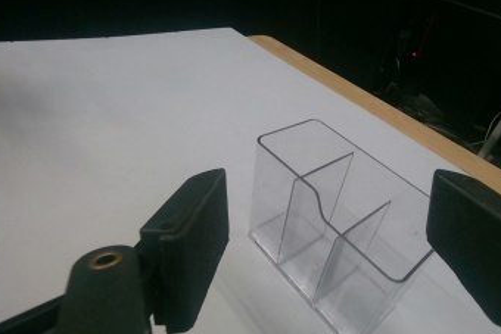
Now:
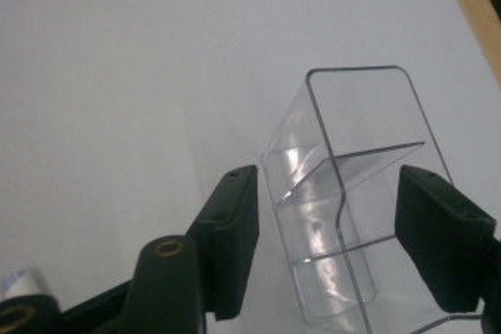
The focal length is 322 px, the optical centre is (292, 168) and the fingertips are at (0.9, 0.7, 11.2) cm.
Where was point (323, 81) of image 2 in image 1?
[271, 141]
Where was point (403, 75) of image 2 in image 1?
[320, 124]
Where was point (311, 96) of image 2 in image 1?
[267, 150]
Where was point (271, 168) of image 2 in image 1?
[262, 239]
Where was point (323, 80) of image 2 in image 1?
[270, 140]
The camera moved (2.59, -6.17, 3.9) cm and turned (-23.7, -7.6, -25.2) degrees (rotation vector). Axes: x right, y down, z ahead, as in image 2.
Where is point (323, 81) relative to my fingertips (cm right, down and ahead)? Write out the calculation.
Match in image 1: (271, 141)
Lens distortion: small
Corrected for the turn = (271, 141) rotated by (23.7, 7.6, 25.2) degrees = (360, 0)
Parallax in y = 0 - 81 = -81 px
Pixels from centre = 0 - 168 = -168 px
Depth = (focal length · move down - pixels from centre · move ahead) / parallax = (322 · (-6.17) - (-168) · 3.9) / (-81) = (-1986.74 - (-655.2)) / (-81) = -1331.54 / (-81) = 16.4 cm
Right of the camera = (x - centre x) · depth / focal length = (323 - 292) · 16.4 / 322 = 1.6 cm
Down from the camera = (y - centre y) · depth / focal length = (81 - 168) · 16.4 / 322 = -4.4 cm
From the fingertips = (right, down, depth) - fingertips = (1.6, -4.4, 16.4) - (0.9, 0.7, 11.2) = (0.7, -5.1, 5.2) cm
Between the fingers? no
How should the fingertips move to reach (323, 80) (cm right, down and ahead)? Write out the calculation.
Match in image 1: (270, 140)
Lens distortion: small
Corrected for the turn = (270, 140) rotated by (23.7, 7.6, 25.2) degrees = (360, -2)
Parallax in y = -2 - 80 = -82 px
Pixels from centre = -2 - 168 = -170 px
Depth = (focal length · move down - pixels from centre · move ahead) / parallax = (322 · (-6.17) - (-170) · 3.9) / (-82) = (-1986.74 - (-663)) / (-82) = -1323.74 / (-82) = 16.1 cm
Right of the camera = (x - centre x) · depth / focal length = (323 - 292) · 16.1 / 322 = 1.6 cm
Down from the camera = (y - centre y) · depth / focal length = (80 - 168) · 16.1 / 322 = -4.4 cm
From the fingertips = (right, down, depth) - fingertips = (1.6, -4.4, 16.1) - (0.9, 0.7, 11.2) = (0.7, -5.1, 4.9) cm
Between the fingers? no
